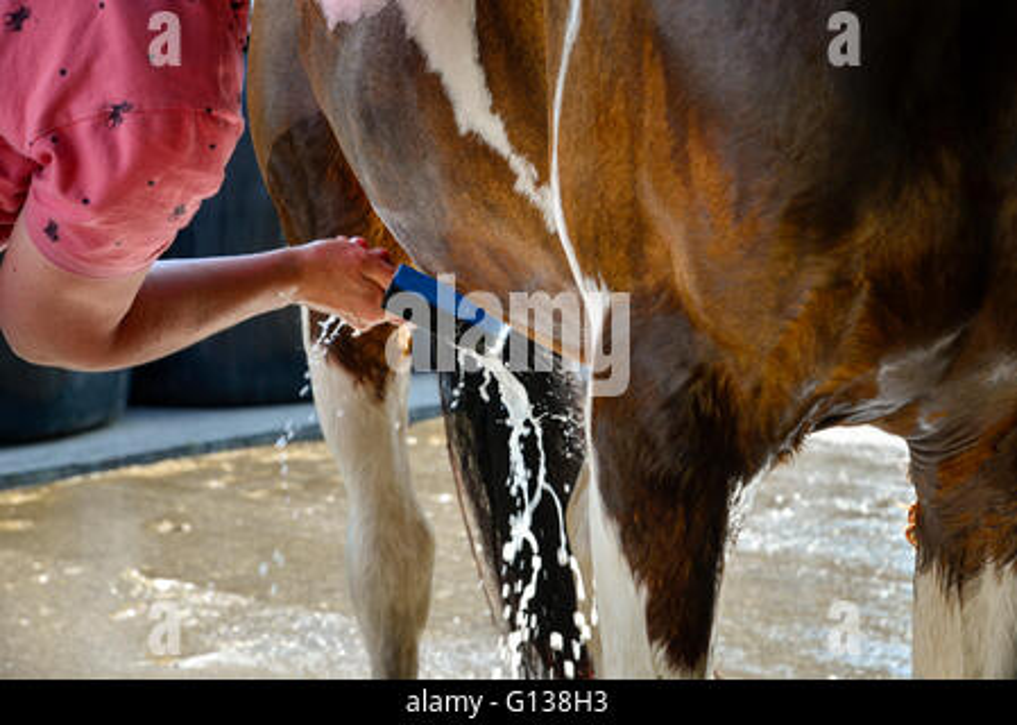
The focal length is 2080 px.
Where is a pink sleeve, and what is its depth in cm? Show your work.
Pixel: (123, 184)
Endpoints: (32, 239), (241, 121)
Apparent span = sqrt((241 - 32)^2 + (239 - 121)^2) = 240 px
True span: about 21.9 cm
Depth = focal length * true span / apparent span = 2080 * 21.9 / 240 = 189.8 cm
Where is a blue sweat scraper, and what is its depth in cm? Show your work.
Pixel: (456, 318)
Endpoints: (390, 286), (549, 365)
Apparent span = sqrt((549 - 390)^2 + (365 - 286)^2) = 178 px
True span: about 18.9 cm
Depth = focal length * true span / apparent span = 2080 * 18.9 / 178 = 220.9 cm
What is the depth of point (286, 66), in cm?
271.4
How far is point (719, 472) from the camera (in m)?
1.76
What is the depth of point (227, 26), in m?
1.98
